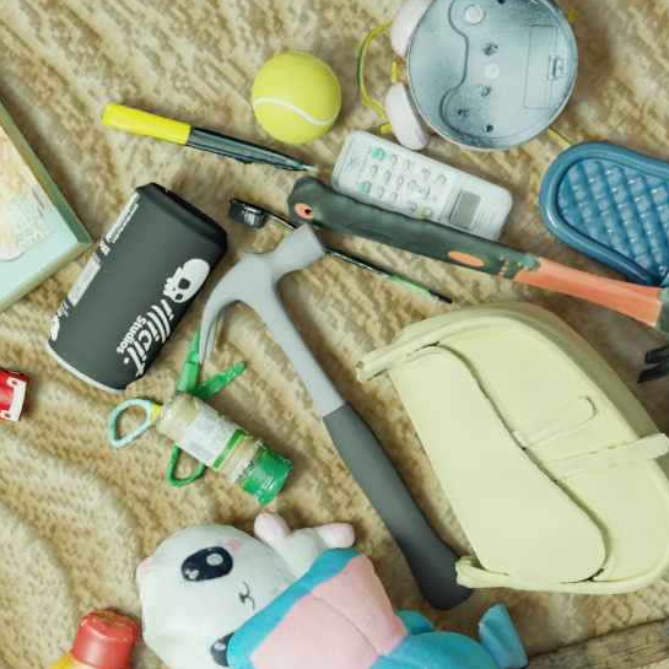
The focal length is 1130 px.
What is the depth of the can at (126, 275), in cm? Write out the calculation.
Opposite edges: (191, 205), (77, 376)
True span parallel to the image plane ≈ 15.5 cm
Apparent span = √((191 - 77)² + (376 - 205)²) = 206 px
Depth = focal length · true span / apparent span = 1130 · 15.5 / 206 = 85.0 cm
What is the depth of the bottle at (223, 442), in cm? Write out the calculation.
Opposite edges: (161, 405), (282, 488)
True span parallel to the image plane ≈ 11.2 cm
Apparent span = √((282 - 161)² + (488 - 405)²) = 147 px
Depth = focal length · true span / apparent span = 1130 · 11.2 / 147 = 86.1 cm
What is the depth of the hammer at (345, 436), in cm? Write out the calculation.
Opposite edges: (283, 236), (444, 609)
True span parallel to the image plane ≈ 31.0 cm
Apparent span = √((444 - 283)² + (609 - 236)²) = 406 px
Depth = focal length · true span / apparent span = 1130 · 31.0 / 406 = 86.3 cm
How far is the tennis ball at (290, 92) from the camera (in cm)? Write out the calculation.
Opposite edges: (296, 51), (296, 144)
True span parallel to the image plane ≈ 6.8 cm
Apparent span = 144 - 51 = 93 px
Depth = focal length · true span / apparent span = 1130 · 6.8 / 93 = 82.6 cm
